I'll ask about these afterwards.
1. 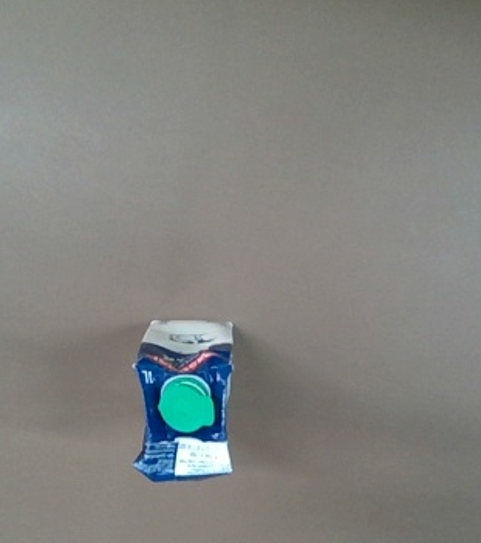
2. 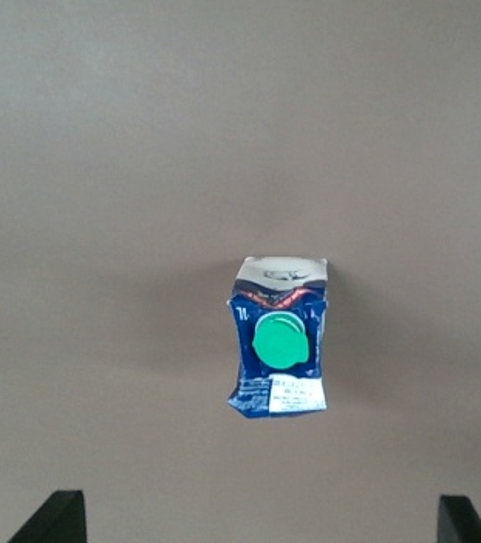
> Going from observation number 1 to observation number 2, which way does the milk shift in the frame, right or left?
Right
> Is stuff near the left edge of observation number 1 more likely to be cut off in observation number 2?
No
